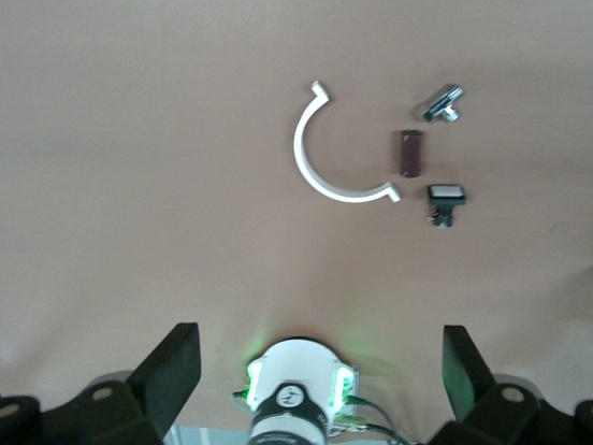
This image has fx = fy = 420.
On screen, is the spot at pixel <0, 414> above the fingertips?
No.

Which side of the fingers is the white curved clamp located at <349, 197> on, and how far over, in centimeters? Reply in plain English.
The arm's lateral step to align the jaws with the white curved clamp located at <349, 197> is 1.3 centimeters to the right.

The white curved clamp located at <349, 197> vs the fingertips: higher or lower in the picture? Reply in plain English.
In the picture, the white curved clamp located at <349, 197> appears higher than the fingertips.

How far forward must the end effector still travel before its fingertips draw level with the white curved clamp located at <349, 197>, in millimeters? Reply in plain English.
The along-axis distance from the fingertips to the white curved clamp located at <349, 197> works out to 442 millimeters.

